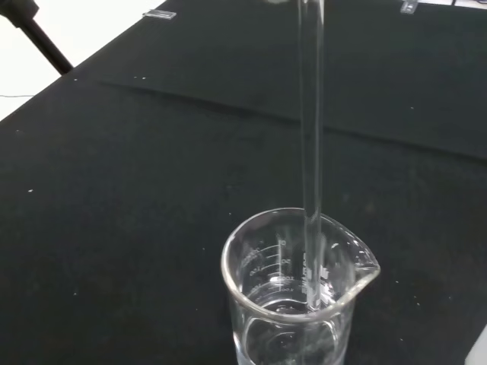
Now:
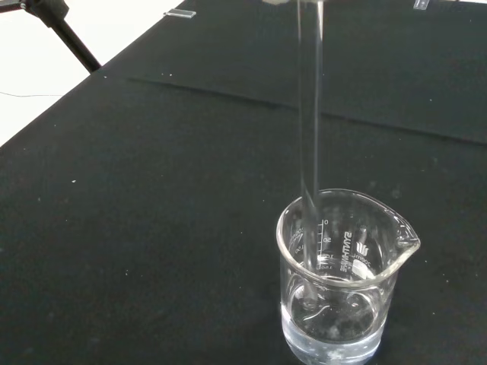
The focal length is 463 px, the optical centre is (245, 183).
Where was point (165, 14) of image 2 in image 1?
[144, 15]
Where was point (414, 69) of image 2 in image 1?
[395, 76]
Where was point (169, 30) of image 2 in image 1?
[147, 32]
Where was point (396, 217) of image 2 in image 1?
[355, 241]
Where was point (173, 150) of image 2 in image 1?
[138, 158]
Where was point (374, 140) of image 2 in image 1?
[350, 150]
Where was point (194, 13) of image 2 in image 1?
[174, 14]
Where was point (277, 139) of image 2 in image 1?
[248, 148]
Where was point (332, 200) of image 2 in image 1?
[284, 220]
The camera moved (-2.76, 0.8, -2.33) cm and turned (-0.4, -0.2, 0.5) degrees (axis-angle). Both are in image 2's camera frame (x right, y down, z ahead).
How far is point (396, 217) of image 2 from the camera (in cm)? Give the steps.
Same point in image 1: (355, 241)
Lens distortion: small
Without the rotation = (355, 241) rotated by (0.4, 0.2, -0.5) degrees = (357, 237)
Disparity in x = 357 - 396 = -39 px
Pixels from centre = 357 - 245 = 112 px
Depth = (focal length * move right - pixels from centre * move ahead) / disparity = (463 * (-2.76) - 112 * (-2.33)) / (-39) = (-1277.88 - (-260.96)) / (-39) = -1016.92 / (-39) = 26.1 cm
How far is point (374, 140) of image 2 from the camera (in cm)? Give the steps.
Same point in image 1: (350, 150)
Lens distortion: small
Without the rotation = (350, 150) rotated by (0.4, 0.2, -0.5) degrees = (351, 146)
Disparity in x = 351 - 374 = -23 px
Pixels from centre = 351 - 245 = 106 px
Depth = (focal length * move right - pixels from centre * move ahead) / disparity = (463 * (-2.76) - 106 * (-2.33)) / (-23) = (-1277.88 - (-246.98)) / (-23) = -1030.9 / (-23) = 44.8 cm
